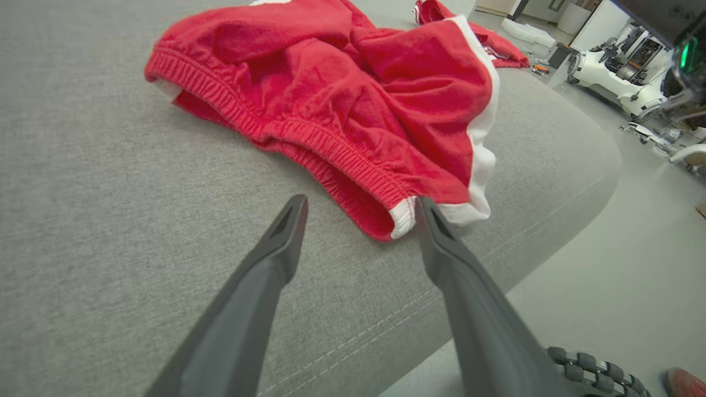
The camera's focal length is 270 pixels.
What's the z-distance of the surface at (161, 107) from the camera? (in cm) 17.9 cm.
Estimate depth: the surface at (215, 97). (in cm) 16.0 cm.
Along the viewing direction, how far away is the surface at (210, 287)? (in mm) 133 mm.
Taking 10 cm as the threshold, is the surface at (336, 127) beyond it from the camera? Yep.
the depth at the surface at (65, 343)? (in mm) 103 mm.
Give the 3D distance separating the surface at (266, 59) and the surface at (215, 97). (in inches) 1.8 in.
